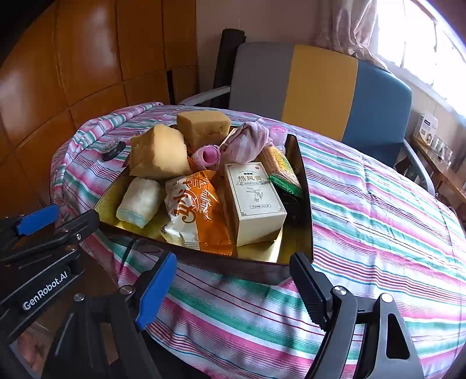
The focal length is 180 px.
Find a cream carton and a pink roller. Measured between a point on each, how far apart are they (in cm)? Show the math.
Cream carton: at (256, 209), depth ≈ 17.7 cm
Pink roller: at (206, 158), depth ≈ 24.1 cm
Offset across the image ≈ 9.1 cm
Depth offset = 24.1 − 17.7 = 6.4 cm
Total distance = √(offset across the image² + depth offset²) = √(9.1² + 6.4²) = 11.1 cm
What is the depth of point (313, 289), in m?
0.075
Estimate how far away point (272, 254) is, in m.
0.208
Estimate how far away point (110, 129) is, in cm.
51.7
